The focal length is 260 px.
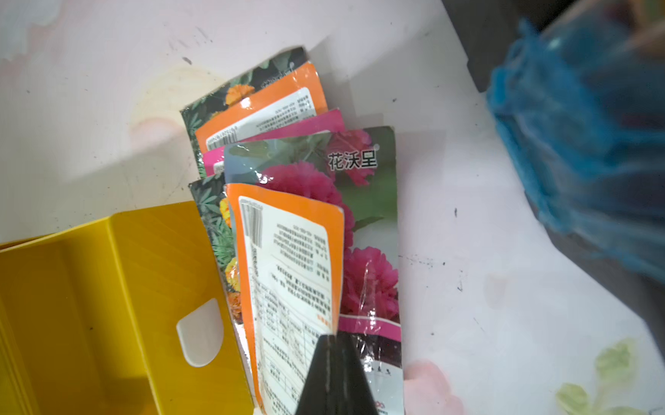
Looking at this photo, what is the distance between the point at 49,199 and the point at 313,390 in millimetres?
376

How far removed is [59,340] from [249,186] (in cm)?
29.5

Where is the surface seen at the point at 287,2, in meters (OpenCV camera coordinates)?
(-0.030, -0.126, 0.166)

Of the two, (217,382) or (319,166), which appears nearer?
(319,166)

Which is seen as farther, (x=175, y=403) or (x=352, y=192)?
(x=175, y=403)

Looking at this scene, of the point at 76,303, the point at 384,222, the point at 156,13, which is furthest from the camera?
the point at 76,303

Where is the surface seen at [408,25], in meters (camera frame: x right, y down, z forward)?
(0.044, -0.098, 0.145)

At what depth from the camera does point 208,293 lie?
206 mm

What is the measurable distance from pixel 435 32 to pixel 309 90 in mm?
78

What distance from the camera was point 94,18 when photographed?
0.729 feet

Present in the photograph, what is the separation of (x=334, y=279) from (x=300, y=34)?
0.491 feet

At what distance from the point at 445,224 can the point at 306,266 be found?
0.300ft

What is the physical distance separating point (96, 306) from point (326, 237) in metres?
0.313

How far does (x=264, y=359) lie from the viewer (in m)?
0.167

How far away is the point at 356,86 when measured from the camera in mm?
160

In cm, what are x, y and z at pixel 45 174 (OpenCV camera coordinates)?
(-31.1, -3.3, 27.6)

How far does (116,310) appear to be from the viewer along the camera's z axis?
0.266 metres

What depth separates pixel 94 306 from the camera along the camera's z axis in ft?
0.899

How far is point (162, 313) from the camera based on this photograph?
0.174 m

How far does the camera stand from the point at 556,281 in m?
0.142

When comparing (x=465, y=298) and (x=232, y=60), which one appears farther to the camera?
(x=232, y=60)

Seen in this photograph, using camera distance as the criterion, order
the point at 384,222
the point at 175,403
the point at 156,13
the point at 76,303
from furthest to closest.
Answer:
the point at 76,303, the point at 156,13, the point at 175,403, the point at 384,222

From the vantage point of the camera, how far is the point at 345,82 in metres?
0.162
